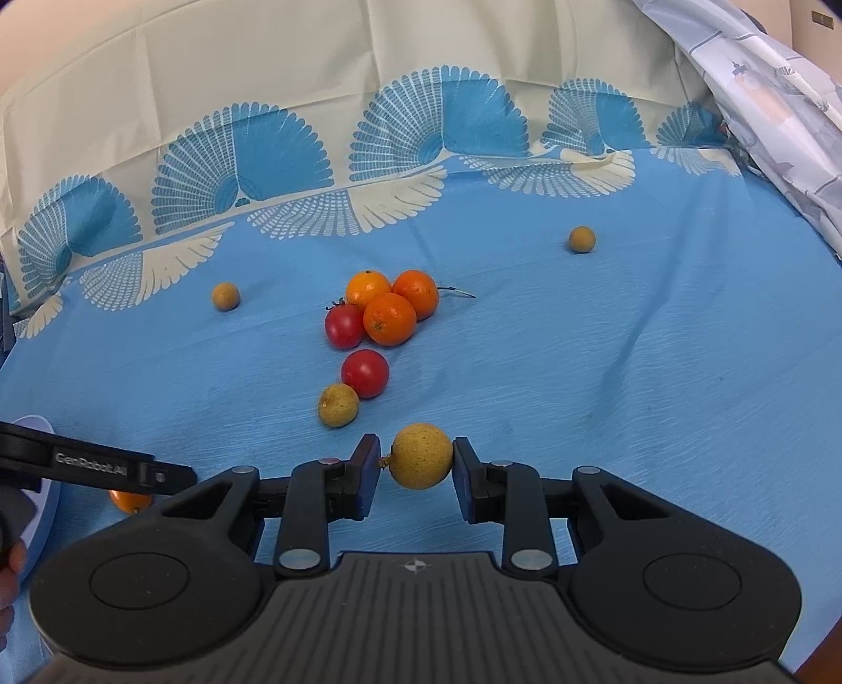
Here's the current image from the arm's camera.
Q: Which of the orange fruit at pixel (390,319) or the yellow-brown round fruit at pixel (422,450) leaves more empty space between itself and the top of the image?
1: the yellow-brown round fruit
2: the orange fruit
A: 1
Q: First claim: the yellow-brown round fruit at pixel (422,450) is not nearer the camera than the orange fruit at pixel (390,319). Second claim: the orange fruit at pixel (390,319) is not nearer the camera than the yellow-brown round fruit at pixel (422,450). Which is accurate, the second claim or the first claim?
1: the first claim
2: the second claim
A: 2
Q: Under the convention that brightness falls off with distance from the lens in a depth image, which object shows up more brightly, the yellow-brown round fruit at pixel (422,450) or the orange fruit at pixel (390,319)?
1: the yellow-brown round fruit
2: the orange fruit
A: 1
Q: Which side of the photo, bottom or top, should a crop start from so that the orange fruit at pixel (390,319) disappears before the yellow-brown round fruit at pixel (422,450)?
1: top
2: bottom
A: 1
